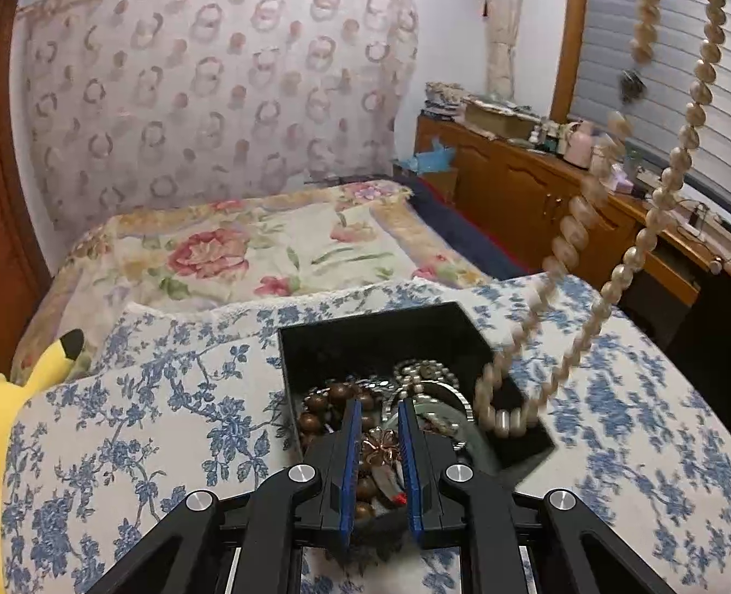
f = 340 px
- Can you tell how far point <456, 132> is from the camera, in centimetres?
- It's 173.5 cm away.
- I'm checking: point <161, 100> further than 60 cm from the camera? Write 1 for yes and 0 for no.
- 1
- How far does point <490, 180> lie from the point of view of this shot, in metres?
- Roughly 1.602 m.
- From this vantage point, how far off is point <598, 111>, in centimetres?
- Point <598, 111> sits about 128.5 cm away.
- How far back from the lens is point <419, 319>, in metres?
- It's 0.233 m away.
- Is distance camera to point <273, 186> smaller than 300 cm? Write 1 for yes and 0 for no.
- 1
